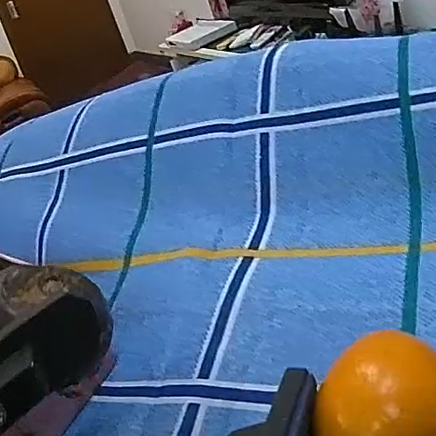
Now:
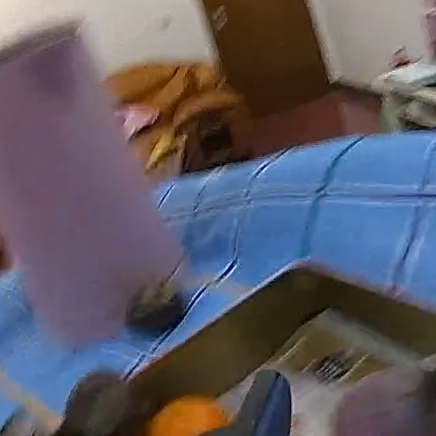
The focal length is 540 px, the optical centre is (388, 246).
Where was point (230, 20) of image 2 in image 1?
[20, 11]
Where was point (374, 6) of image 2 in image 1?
out of view
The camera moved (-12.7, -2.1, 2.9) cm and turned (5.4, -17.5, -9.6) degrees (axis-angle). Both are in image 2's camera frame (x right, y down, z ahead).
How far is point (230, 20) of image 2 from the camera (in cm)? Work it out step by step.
In image 1: (20, 11)
Lens distortion: too large to triangulate
Depth ~ 394.4 cm
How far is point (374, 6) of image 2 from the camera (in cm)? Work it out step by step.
In image 1: out of view, so can't triangulate
Depth ~ 311.3 cm
